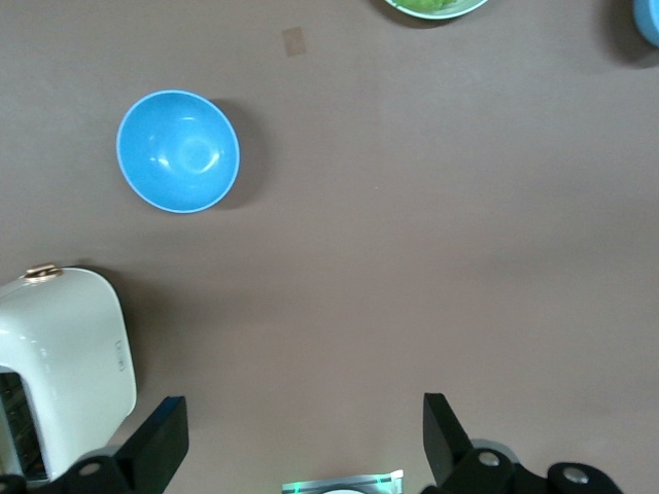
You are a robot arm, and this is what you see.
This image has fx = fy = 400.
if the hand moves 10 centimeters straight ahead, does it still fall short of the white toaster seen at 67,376 Yes
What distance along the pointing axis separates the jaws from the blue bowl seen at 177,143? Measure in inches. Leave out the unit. 13.1
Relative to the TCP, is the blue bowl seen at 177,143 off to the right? No
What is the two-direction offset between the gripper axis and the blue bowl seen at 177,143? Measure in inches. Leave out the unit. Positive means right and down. -7.0, -6.5
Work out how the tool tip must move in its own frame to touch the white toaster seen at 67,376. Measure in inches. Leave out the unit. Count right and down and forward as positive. -10.8, 3.7, 9.8
